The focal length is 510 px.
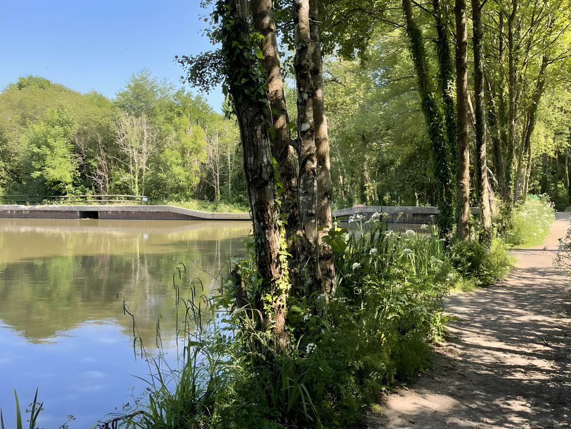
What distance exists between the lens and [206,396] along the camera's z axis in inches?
142

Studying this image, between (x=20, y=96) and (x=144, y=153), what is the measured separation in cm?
2475

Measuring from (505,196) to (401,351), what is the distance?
12.4 metres

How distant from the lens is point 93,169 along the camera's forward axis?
4434 centimetres

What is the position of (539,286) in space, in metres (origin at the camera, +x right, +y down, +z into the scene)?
(4.44, 1.25, 8.93)

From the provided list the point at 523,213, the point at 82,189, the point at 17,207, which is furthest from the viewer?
the point at 82,189

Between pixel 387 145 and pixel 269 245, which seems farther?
pixel 387 145

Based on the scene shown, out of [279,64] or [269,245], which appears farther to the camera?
[279,64]

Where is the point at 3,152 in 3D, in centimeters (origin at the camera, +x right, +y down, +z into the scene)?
(-2651, -586, 4809)

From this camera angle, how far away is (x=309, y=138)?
17.5ft

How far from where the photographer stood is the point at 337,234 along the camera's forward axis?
5.29 metres

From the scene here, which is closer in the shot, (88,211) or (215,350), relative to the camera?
(215,350)

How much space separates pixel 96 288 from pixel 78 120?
39.2 meters

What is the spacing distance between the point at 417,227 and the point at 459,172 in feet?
48.7

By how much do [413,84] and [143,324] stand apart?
18.0 meters

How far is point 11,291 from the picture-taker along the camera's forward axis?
10852 millimetres

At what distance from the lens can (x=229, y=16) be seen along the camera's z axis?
3.81 metres

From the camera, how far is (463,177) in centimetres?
994

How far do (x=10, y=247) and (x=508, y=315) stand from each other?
1778 centimetres

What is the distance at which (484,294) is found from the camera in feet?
27.2

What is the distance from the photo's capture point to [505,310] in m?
7.18

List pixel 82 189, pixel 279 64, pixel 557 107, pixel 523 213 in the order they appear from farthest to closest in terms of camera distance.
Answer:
pixel 82 189 → pixel 557 107 → pixel 523 213 → pixel 279 64

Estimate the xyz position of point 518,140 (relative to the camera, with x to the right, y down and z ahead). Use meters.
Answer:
(11.37, -3.62, 24.98)
